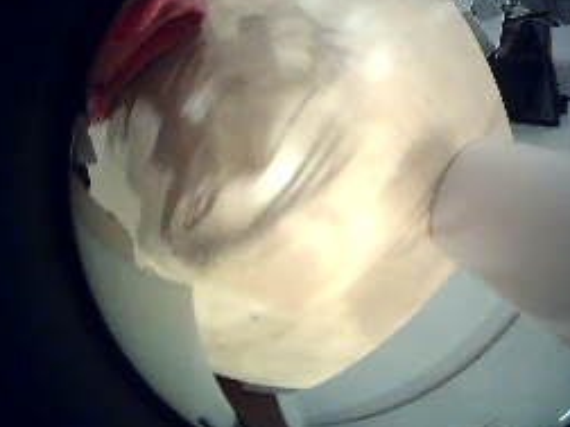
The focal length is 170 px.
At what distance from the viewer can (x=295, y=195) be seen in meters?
0.129

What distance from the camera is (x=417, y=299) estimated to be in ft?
0.679

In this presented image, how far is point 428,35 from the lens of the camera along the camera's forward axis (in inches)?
2.15

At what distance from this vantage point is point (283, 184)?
125mm

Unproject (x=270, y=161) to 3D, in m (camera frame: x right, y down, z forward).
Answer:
(-0.011, -0.034, 0.119)

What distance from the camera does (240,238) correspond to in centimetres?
14.7

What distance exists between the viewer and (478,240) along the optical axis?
0.076 meters

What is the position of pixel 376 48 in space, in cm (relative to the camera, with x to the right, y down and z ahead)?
(5.0, -11.8, 7.3)

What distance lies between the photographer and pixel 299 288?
6.79 inches

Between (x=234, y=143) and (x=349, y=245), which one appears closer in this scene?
(x=234, y=143)

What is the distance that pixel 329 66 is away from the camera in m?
0.086

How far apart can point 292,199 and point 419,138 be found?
0.118 meters

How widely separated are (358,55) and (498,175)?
0.151m

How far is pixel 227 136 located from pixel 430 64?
0.173 meters

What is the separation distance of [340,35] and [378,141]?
0.281 feet

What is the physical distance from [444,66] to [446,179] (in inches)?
4.57

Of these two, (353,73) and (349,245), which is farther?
(349,245)

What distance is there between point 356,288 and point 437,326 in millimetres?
659

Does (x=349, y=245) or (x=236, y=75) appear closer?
(x=236, y=75)

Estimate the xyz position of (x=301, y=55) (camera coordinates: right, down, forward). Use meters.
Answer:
(-0.001, -0.099, 0.085)

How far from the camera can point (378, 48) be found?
0.240 feet
